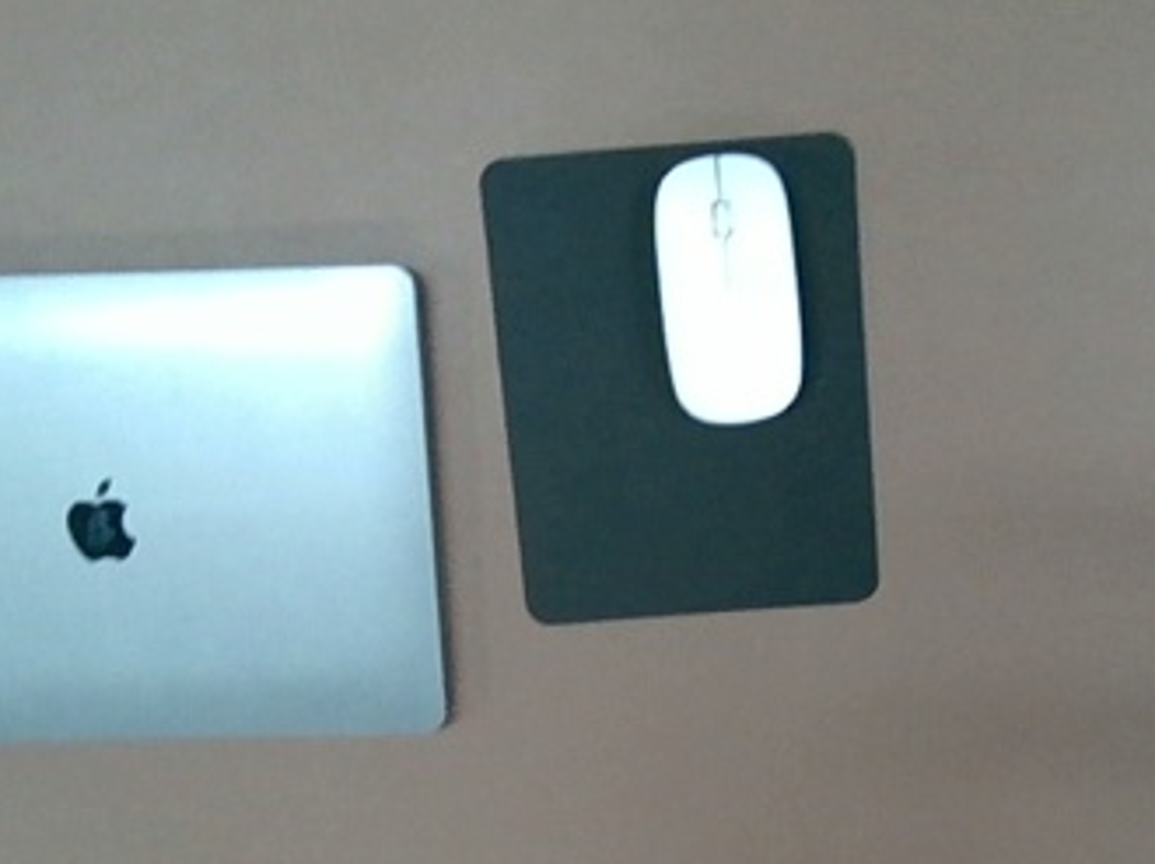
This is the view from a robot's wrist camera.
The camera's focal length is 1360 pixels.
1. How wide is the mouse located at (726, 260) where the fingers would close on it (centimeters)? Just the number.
5.9
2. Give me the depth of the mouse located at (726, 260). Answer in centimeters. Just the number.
58.6
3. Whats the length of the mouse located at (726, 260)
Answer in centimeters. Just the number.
11.6
